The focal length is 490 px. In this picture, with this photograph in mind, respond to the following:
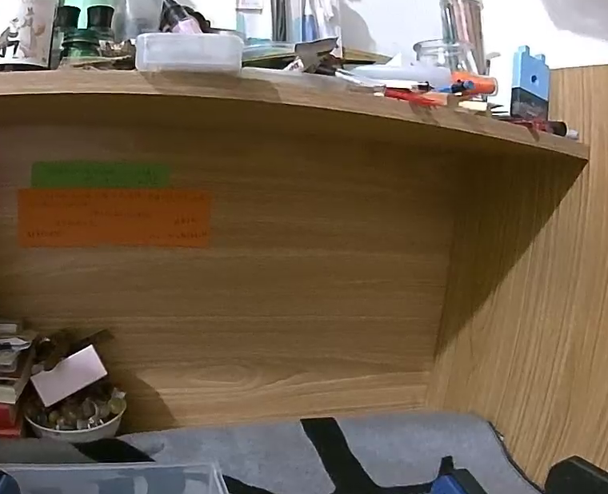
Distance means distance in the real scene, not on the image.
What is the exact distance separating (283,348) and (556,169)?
37.8 cm

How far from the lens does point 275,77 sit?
31.4cm

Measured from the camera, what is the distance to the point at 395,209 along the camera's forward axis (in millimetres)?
604

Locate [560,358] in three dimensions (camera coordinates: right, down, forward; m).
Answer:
(0.268, 0.101, 0.451)

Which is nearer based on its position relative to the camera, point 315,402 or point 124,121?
point 124,121

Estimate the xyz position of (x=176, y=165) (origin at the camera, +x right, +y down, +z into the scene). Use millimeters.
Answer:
(-132, -90, 507)

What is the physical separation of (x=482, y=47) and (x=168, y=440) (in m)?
0.57

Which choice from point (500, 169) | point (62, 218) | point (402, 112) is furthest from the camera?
point (500, 169)

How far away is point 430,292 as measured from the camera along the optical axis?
64.2cm

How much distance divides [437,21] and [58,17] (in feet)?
1.58

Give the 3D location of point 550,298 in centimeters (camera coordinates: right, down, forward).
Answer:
(26.1, 4.3, 47.1)

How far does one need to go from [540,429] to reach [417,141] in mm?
330

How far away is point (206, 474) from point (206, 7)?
0.48 meters

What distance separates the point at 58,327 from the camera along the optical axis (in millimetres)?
484

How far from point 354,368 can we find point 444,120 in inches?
14.37

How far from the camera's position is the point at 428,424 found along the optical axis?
54.8 cm

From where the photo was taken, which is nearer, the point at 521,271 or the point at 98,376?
the point at 98,376

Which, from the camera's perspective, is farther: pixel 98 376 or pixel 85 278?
pixel 85 278

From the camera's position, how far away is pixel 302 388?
599 mm

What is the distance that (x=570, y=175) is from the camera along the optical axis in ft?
1.48

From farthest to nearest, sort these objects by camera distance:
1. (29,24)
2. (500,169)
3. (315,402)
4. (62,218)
(315,402) > (500,169) > (62,218) > (29,24)

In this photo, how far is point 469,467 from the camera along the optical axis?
48.3cm

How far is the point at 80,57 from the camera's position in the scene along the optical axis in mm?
293
